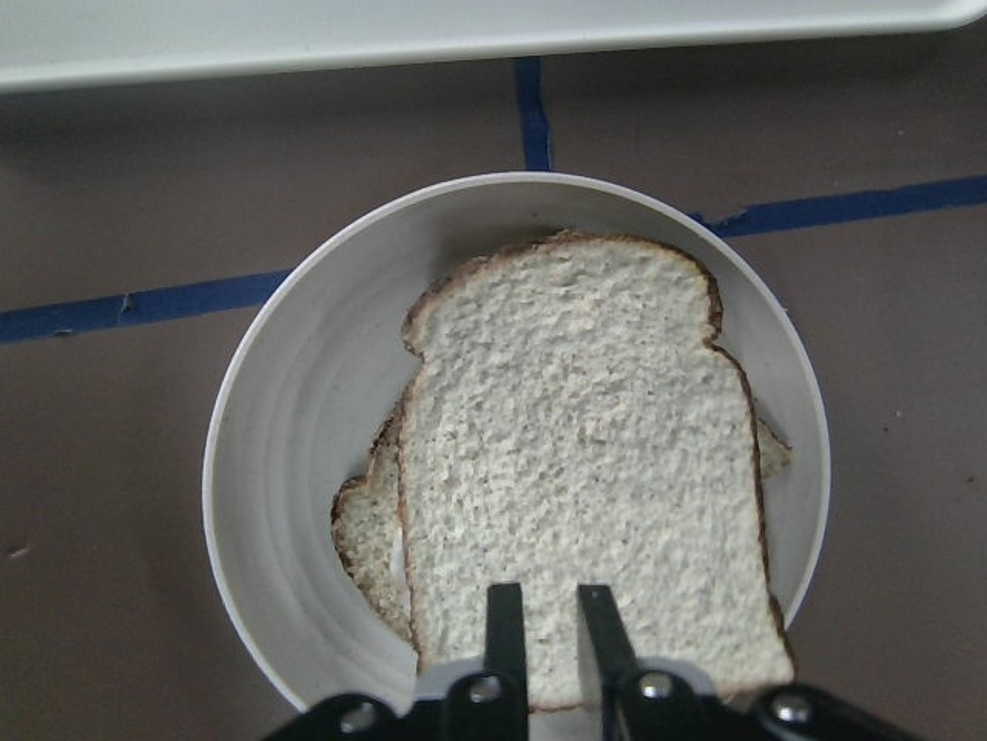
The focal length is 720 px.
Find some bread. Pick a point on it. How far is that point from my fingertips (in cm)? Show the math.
Where the fingertips would meet: pixel (549, 629), depth ≈ 16.0 cm
Bread: pixel (577, 446), depth ≈ 20.8 cm
Forward = object depth - fingertip depth = 20.8 - 16.0 = 4.8 cm
Right of the fingertips ≈ 1.2 cm
Down from the fingertips ≈ -3.5 cm
Straight-line distance = √(forward² + right² + down²) = √(4.8² + 1.2² + (-3.5)²) = 6.1 cm
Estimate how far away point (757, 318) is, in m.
0.23
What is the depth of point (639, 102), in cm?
24.0
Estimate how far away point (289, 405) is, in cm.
22.1
